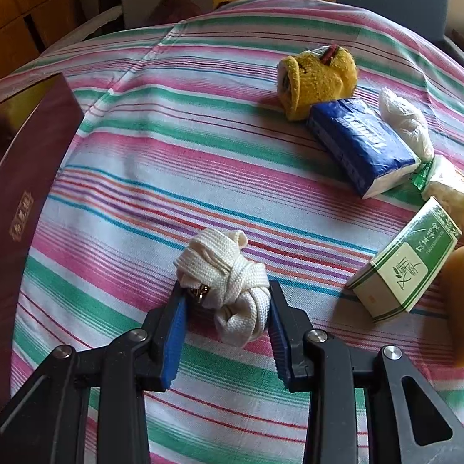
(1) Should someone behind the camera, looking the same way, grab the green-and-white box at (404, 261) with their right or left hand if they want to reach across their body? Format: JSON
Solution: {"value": "left"}
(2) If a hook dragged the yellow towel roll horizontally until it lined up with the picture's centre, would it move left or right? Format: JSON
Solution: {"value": "left"}
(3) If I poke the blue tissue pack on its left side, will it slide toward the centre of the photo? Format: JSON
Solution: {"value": "no"}
